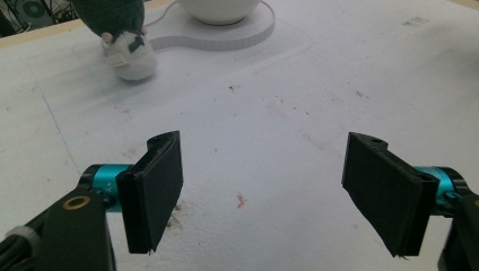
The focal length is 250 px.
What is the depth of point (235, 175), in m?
0.205
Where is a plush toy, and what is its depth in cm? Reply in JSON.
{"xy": [112, 17], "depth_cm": 23.1}
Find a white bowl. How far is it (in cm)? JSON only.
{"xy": [218, 12], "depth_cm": 31.3}
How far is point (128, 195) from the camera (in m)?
0.069
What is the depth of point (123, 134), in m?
0.229
